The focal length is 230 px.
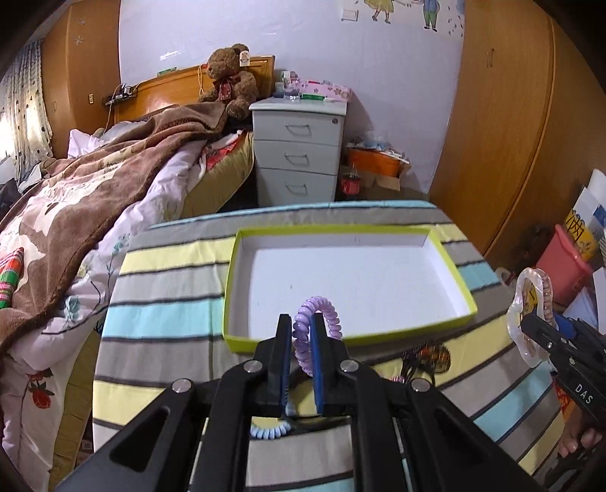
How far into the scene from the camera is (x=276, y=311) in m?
0.241

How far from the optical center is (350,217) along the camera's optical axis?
1.211 feet

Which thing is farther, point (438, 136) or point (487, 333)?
point (438, 136)

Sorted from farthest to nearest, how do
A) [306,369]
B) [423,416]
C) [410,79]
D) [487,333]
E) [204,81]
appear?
1. [204,81]
2. [410,79]
3. [487,333]
4. [306,369]
5. [423,416]

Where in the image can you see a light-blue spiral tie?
[270,431]

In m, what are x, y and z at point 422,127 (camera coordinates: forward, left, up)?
(1.074, -0.725, 0.788)

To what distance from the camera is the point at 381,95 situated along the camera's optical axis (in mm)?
1014

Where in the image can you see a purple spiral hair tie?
(302,331)

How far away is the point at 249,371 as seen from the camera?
0.070 meters

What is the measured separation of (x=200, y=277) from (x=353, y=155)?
3.533 ft

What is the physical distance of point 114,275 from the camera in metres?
0.371

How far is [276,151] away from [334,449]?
3.364ft

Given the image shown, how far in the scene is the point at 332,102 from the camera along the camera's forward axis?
905 millimetres

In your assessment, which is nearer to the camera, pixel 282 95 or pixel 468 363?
pixel 468 363

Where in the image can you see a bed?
(75, 212)

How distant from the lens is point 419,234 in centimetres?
31.4

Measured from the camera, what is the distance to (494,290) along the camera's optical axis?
267 mm

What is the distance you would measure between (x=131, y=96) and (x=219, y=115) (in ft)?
3.648

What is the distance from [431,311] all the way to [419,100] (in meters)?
1.326

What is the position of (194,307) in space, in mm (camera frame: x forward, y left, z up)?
(240, 119, -53)
